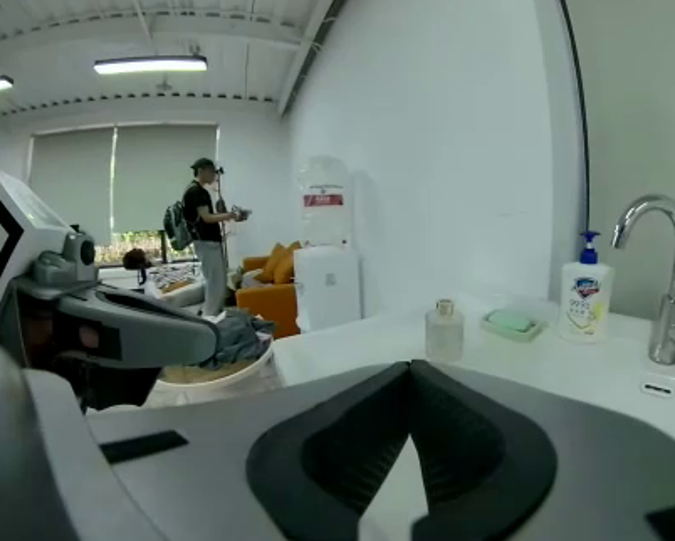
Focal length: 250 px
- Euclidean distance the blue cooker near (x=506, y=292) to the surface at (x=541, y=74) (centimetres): No blue cooker in view.
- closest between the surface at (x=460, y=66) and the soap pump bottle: soap pump bottle
